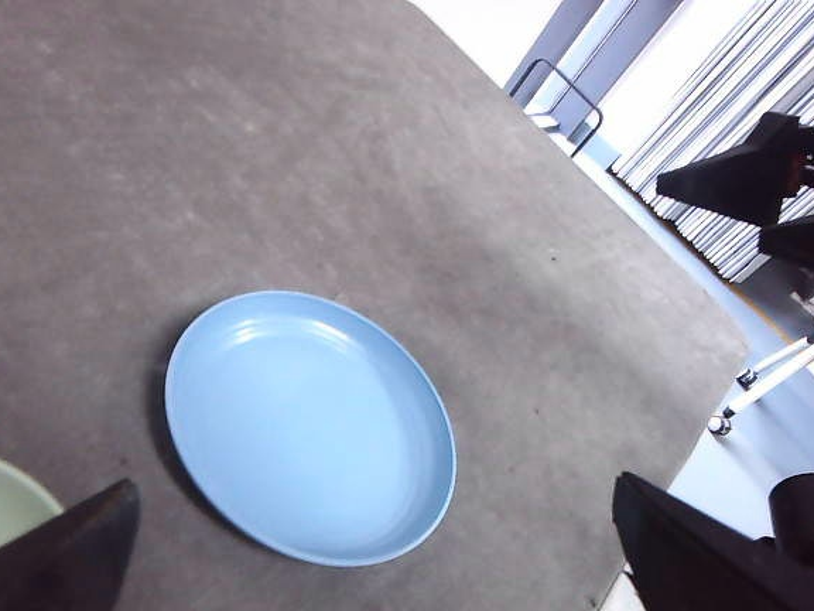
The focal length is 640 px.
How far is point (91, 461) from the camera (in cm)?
34.3
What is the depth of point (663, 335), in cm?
77.5
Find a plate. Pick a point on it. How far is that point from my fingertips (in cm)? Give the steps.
Where the fingertips would meet: pixel (384, 494), depth ~ 12.3 cm
Plate: pixel (310, 427), depth ~ 42.5 cm
Ahead = object depth - fingertip depth = 42.5 - 12.3 = 30.2 cm
Right of the fingertips ~ -4.7 cm
Down from the fingertips ~ 2.8 cm
Distance = sqrt(ahead**2 + right**2 + down**2) = sqrt(30.2**2 + (-4.7)**2 + 2.8**2) = 30.7 cm
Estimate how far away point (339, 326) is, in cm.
48.5
